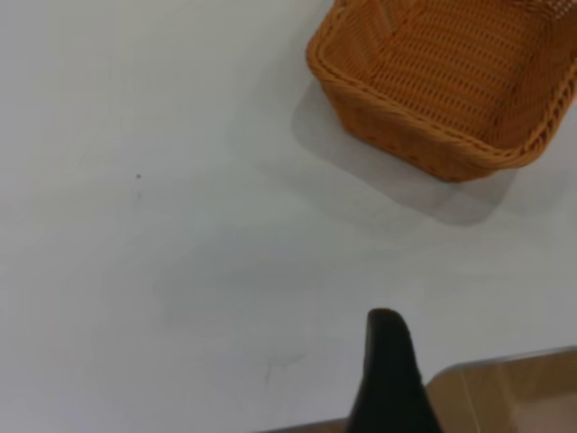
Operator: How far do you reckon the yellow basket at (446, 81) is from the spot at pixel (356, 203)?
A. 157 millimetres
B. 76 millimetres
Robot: A. 157 millimetres
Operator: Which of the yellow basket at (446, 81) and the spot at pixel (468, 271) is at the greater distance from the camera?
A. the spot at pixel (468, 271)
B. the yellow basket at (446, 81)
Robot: B. the yellow basket at (446, 81)
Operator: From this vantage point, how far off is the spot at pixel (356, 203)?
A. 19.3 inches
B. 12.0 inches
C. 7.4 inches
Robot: A. 19.3 inches
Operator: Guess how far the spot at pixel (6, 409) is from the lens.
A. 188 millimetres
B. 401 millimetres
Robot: B. 401 millimetres
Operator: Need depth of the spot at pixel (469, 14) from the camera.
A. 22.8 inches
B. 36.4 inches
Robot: A. 22.8 inches
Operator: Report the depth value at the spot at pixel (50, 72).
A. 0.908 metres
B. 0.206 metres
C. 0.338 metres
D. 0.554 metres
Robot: D. 0.554 metres
